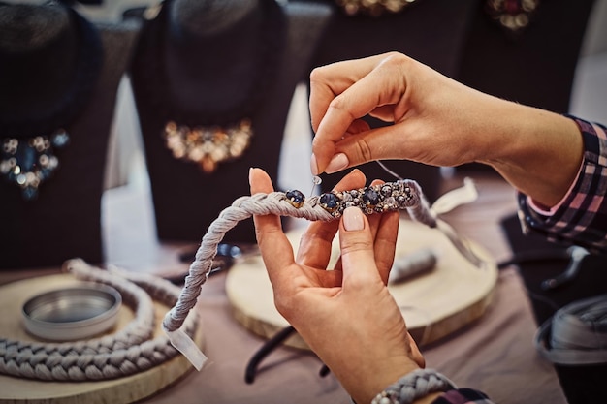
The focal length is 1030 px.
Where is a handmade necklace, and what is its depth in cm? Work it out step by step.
Position in the image: (307, 211)
Edges: (165, 316), (421, 191)
Size in pixels = √((421 − 165)² + (316 − 191)²) = 285 px
Physical size ≈ 19.5 cm
Depth = focal length × physical size ÷ size in pixels = 1030 × 19.5 ÷ 285 = 70.5 cm
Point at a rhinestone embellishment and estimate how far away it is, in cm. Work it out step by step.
Position in the image: (363, 199)
Edges: (288, 202), (418, 197)
Size in pixels = √((418 − 288)² + (202 − 197)²) = 130 px
Physical size ≈ 9.0 cm
Depth = focal length × physical size ÷ size in pixels = 1030 × 9.0 ÷ 130 = 71.3 cm
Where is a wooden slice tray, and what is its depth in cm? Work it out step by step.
Position in the image: (414, 296)
Edges: (228, 296), (495, 283)
Size in pixels = √((495 − 228)² + (296 − 283)²) = 267 px
Physical size ≈ 24.0 cm
Depth = focal length × physical size ÷ size in pixels = 1030 × 24.0 ÷ 267 = 92.6 cm
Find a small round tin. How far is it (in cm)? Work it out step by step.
Position in the image: (72, 312)
Edges: (24, 321), (121, 303)
Size in pixels = √((121 − 24)² + (321 − 303)²) = 99 px
Physical size ≈ 7.9 cm
Depth = focal length × physical size ÷ size in pixels = 1030 × 7.9 ÷ 99 = 82.2 cm
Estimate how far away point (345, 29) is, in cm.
106.6
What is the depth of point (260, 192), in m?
0.70
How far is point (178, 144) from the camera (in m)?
1.05
